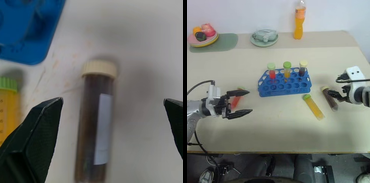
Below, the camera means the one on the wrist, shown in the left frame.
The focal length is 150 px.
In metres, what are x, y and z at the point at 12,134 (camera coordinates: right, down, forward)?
(-0.033, 0.018, 0.064)

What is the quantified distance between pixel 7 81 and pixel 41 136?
104 mm

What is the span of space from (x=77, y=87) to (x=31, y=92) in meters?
0.05

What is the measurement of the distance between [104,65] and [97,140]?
2.78 inches

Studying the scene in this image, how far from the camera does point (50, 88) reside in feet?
0.56

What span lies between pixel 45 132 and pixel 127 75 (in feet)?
0.38

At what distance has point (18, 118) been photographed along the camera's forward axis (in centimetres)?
16.5

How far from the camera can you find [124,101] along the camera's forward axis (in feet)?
0.51

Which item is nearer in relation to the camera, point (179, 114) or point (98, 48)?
point (179, 114)

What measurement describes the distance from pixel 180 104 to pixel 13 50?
0.17 m

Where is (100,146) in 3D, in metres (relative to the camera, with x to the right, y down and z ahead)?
(0.008, 0.048, 0.132)

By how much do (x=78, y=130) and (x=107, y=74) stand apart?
0.210 ft

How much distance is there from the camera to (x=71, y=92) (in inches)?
6.58

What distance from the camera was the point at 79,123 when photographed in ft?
0.46

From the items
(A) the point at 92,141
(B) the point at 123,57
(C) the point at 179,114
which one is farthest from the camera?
(B) the point at 123,57

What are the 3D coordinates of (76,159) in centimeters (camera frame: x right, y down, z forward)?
(-1.3, 6.0, 13.3)

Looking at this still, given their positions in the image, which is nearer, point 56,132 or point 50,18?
point 56,132

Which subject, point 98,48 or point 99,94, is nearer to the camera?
point 99,94

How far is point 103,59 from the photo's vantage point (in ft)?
0.56

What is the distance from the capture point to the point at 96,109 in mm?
136

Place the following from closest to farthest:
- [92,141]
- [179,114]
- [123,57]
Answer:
[179,114], [92,141], [123,57]

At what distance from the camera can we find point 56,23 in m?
0.18

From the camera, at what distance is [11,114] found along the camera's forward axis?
0.15 metres
